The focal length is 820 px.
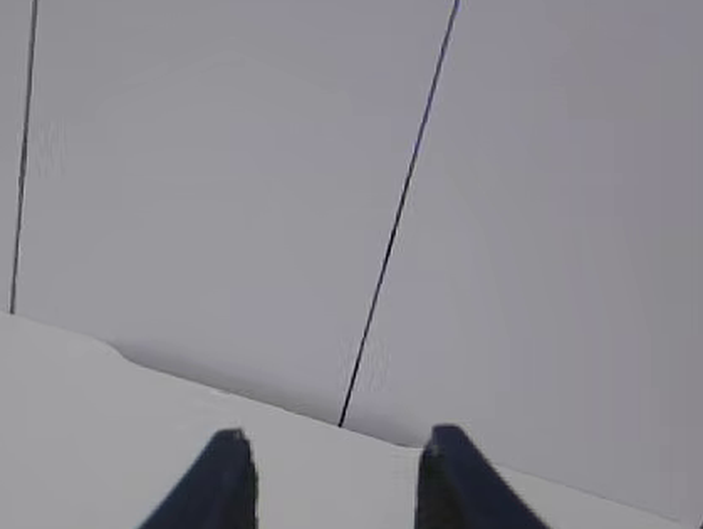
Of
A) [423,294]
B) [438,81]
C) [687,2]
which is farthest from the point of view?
[423,294]

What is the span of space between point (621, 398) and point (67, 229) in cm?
59.9

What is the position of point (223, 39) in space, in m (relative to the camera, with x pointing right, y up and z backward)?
(-0.118, 0.208, -0.767)

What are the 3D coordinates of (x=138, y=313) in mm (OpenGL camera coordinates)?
(-234, -54, -901)

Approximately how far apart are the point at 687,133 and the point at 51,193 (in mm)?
626

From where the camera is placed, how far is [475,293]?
802 millimetres

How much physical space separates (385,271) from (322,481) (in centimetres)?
21.2

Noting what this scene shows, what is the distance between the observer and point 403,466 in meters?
0.839

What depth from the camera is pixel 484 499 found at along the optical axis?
0.094m

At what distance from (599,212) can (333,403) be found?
1.116 ft

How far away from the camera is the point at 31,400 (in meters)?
0.805

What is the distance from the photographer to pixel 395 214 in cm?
79.1

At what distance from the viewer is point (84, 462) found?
0.739 metres

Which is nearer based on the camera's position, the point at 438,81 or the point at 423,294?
the point at 438,81

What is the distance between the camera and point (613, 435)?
0.830 meters

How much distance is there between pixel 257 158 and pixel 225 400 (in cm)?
26.2

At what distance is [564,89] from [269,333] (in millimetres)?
383

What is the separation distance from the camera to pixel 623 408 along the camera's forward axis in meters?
0.817

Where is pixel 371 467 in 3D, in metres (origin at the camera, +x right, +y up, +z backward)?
(0.020, -0.204, -0.824)

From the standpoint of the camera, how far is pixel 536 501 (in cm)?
83.5

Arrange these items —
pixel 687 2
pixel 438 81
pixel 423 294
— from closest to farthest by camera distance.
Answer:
pixel 687 2 < pixel 438 81 < pixel 423 294

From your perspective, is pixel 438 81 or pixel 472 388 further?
pixel 472 388

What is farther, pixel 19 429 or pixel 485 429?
pixel 485 429
